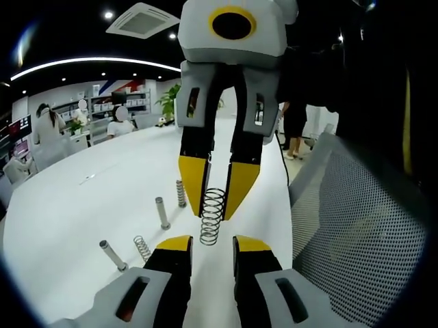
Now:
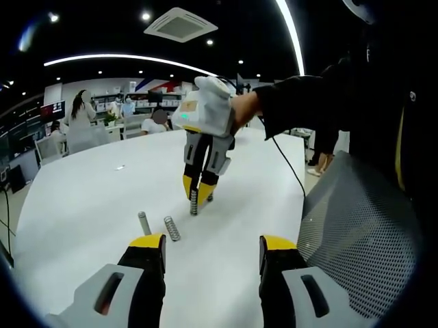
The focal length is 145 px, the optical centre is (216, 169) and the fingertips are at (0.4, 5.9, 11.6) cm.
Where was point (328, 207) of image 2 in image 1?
[320, 196]
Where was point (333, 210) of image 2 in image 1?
[326, 199]
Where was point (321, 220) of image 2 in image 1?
[313, 211]
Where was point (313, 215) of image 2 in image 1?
[302, 205]
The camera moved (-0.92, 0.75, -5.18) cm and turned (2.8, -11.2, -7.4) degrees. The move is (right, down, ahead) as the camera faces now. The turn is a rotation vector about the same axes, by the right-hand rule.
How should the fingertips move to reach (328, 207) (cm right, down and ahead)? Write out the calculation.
Match in image 1: (320, 196)
Lens distortion: too large to triangulate
Depth ≈ 22.0 cm
Right of the camera ≈ 22.6 cm
Down from the camera ≈ 7.6 cm
Offset = (right, down, depth) - fingertips = (22.6, 7.6, 22.0) - (0.4, 5.9, 11.6) = (22.2, 1.7, 10.4) cm
Between the fingers? no
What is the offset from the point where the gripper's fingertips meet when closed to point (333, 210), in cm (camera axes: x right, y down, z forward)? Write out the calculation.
Match in image 1: (326, 199)
Lens distortion: too large to triangulate
Depth ≈ 19.6 cm
Right of the camera ≈ 21.7 cm
Down from the camera ≈ 7.6 cm
Offset = (right, down, depth) - fingertips = (21.7, 7.6, 19.6) - (0.4, 5.9, 11.6) = (21.3, 1.7, 8.0) cm
Between the fingers? no
